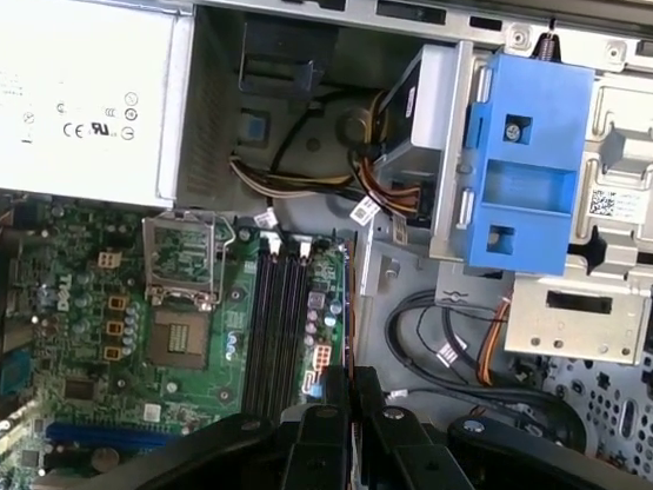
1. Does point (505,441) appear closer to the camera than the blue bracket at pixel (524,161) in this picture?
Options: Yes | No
Yes
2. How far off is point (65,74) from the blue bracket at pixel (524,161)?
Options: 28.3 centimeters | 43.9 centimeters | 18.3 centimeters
18.3 centimeters
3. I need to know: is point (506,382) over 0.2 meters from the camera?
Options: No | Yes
Yes
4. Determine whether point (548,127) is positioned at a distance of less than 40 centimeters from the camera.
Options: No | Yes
Yes
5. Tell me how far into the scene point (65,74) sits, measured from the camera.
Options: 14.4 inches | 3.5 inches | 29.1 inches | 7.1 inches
7.1 inches
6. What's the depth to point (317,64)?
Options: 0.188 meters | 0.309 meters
0.188 meters
